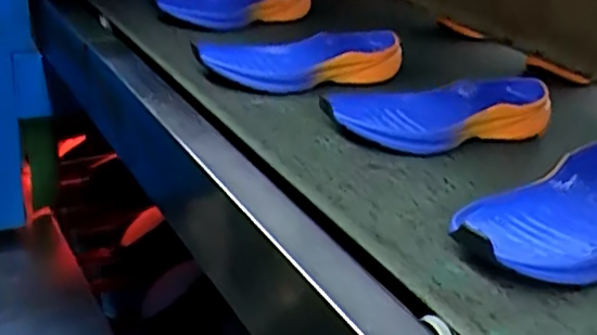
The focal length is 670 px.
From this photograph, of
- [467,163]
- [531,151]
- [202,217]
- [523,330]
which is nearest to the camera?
[523,330]

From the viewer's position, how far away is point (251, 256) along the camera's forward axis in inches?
51.08

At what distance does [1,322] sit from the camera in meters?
0.955

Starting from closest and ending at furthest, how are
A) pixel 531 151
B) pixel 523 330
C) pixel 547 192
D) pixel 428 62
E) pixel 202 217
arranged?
pixel 523 330 < pixel 547 192 < pixel 531 151 < pixel 428 62 < pixel 202 217

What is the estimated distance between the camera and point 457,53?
0.939m

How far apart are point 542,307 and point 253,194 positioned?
0.224 metres

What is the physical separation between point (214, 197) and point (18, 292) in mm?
351

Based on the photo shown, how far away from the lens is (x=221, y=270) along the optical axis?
4.331 feet

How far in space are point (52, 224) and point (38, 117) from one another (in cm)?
21.0

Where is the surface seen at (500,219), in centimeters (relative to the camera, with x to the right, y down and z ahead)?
(14.6, 3.8, 48.7)

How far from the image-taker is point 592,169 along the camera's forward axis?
56.7 cm

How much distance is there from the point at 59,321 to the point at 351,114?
60.7 centimetres

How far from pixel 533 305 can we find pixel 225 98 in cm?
40.4

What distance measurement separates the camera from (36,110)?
1.085 metres

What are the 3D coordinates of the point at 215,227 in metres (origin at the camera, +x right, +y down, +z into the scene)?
(-0.154, 0.110, 1.246)

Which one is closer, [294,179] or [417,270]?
[417,270]

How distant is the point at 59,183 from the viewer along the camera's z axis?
55.17 inches

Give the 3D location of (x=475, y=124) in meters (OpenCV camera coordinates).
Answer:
(0.170, -0.042, 0.647)

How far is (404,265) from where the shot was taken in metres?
0.448

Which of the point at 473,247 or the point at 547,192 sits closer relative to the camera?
the point at 473,247

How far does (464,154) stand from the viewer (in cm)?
63.5

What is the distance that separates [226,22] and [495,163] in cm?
44.5

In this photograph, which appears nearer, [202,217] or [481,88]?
[481,88]
